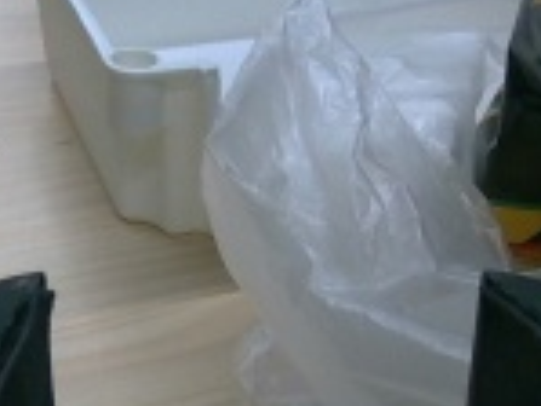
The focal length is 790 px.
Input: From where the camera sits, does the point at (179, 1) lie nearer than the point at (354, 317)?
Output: No
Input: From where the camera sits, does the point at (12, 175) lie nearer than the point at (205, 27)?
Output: Yes
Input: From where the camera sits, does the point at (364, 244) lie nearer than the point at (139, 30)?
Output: Yes
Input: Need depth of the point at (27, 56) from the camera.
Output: About 0.433 meters from the camera.
